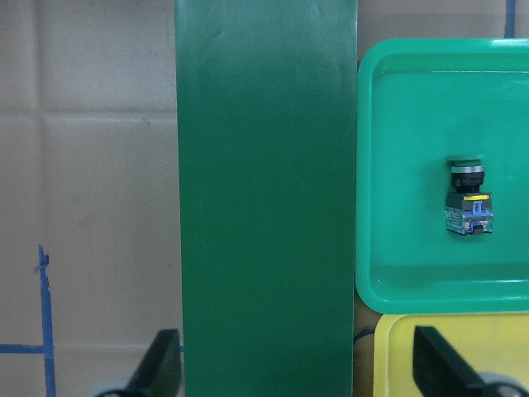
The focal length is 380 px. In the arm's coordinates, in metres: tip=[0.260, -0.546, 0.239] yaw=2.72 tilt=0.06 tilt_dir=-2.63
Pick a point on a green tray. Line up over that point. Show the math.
Green tray: pixel (440, 98)
Going straight down, the gripper lands at: (274, 257)
Offset right in the image ≈ 0.175 m
Offset up in the image ≈ 0.145 m
Image right, in the arm's axes = (cos(yaw), sin(yaw)) = (cos(2.72), sin(2.72)) = (-0.912, 0.409)
Image up, in the arm's axes = (-sin(yaw), cos(yaw)) = (-0.409, -0.912)
Move = offset right × image right + offset up × image up = 0.175 × (-0.912, 0.409) + 0.145 × (-0.409, -0.912) = (-0.219, -0.061) m
New position = tip + move = (0.260, -0.546) + (-0.219, -0.061) = (0.041, -0.607) m
Distance to move = √((-0.219)² + (-0.061)²) = 0.227 m
Lined up before moving (within 0.02 m)? 0.227 ≥ 0.02, so no
